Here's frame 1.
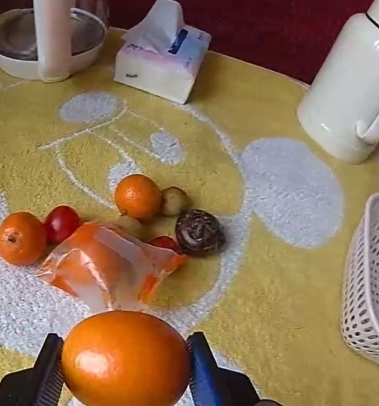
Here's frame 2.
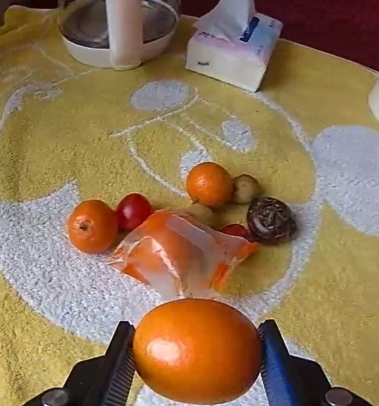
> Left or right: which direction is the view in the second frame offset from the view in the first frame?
left
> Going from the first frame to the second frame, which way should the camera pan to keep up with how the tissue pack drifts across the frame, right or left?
right
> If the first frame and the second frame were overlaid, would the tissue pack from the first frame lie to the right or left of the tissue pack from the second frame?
left
